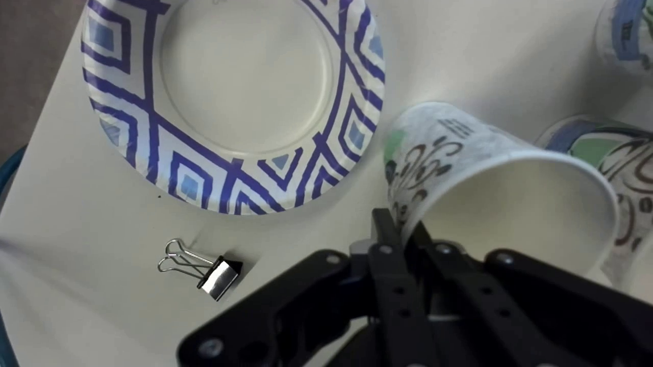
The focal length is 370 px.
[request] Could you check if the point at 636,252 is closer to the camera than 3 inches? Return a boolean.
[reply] False
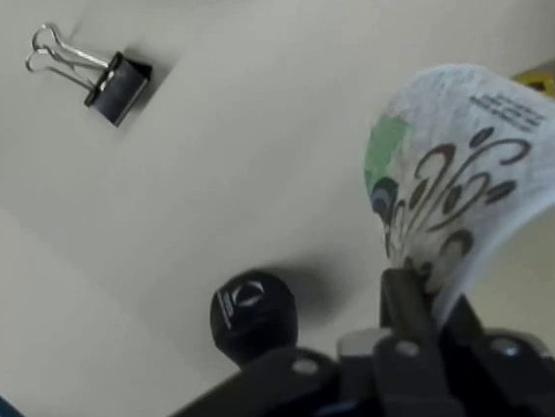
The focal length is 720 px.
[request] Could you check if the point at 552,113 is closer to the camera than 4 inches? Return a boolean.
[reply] False
